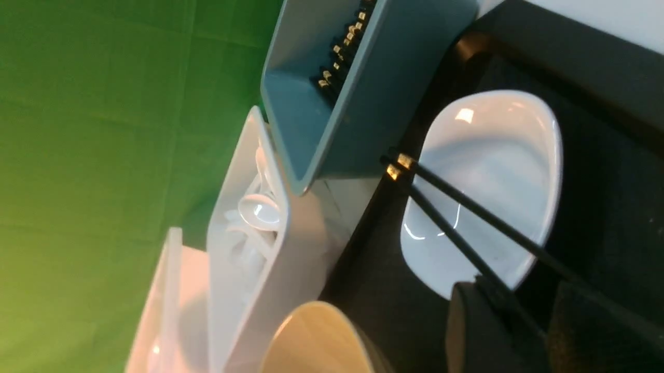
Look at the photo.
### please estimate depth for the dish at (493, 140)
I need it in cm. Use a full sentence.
The dish at (493, 140) appears at a camera distance of 30.7 centimetres.

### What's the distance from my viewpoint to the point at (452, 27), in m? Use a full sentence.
Looking through the camera, the point at (452, 27) is about 0.384 metres away.

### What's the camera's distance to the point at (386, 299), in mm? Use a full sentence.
Relative to the camera, the point at (386, 299) sits at a depth of 398 millimetres.

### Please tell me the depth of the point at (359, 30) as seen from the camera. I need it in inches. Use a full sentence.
The estimated depth of the point at (359, 30) from the camera is 21.9 inches.

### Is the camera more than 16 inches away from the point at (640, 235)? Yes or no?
No

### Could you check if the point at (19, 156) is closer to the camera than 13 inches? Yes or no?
No

